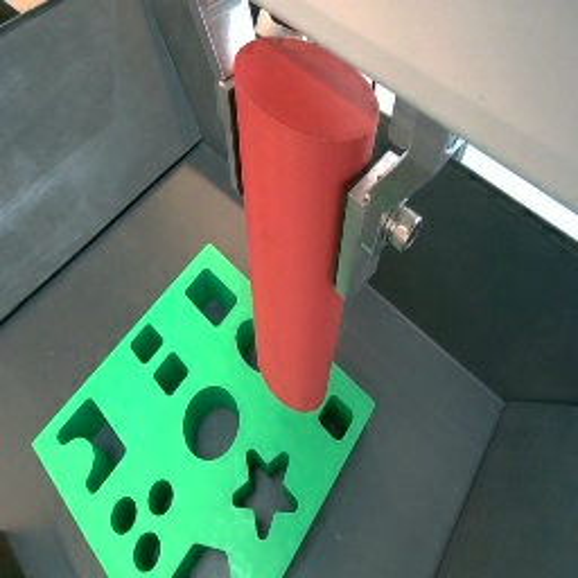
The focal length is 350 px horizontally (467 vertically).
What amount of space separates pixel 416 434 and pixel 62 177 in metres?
0.495

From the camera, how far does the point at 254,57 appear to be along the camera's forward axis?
0.423 ft

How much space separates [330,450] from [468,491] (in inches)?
5.93

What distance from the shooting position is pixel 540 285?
0.311 meters

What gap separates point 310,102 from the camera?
11.9 cm

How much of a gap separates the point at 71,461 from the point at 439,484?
0.351 m

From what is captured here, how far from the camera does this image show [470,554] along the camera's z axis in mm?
308

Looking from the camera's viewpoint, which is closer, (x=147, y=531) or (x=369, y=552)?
(x=147, y=531)

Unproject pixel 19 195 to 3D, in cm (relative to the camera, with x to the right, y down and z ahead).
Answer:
(-32.9, -8.8, 43.6)

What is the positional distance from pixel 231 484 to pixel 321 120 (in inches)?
10.31

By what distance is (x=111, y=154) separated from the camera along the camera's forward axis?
1.610 ft

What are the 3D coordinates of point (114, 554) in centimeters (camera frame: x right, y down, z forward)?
(-13.8, 16.3, 28.5)

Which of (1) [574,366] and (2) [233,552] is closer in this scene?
(2) [233,552]

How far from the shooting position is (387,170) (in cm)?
11.4

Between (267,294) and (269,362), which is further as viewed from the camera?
(269,362)

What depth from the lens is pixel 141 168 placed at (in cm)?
51.1

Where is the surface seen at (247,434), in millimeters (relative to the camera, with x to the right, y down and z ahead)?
(-32, 101, 323)

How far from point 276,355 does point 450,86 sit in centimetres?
13.6

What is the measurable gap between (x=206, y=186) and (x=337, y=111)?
0.428 metres

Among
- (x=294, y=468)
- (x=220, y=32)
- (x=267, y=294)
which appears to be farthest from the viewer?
(x=294, y=468)

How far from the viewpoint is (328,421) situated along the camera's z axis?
37.5cm

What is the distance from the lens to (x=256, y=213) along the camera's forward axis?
14.2cm

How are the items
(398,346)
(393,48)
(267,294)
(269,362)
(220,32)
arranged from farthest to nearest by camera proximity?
(398,346) > (269,362) > (267,294) > (220,32) > (393,48)
